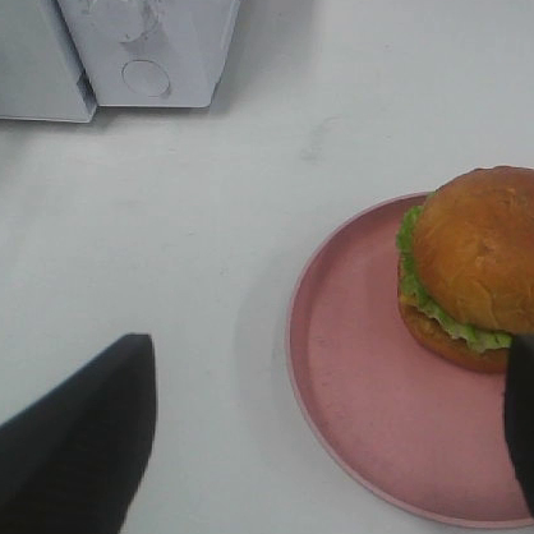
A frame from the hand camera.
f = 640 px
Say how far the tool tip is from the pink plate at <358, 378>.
26.4cm.

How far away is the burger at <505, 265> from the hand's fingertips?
20.2cm.

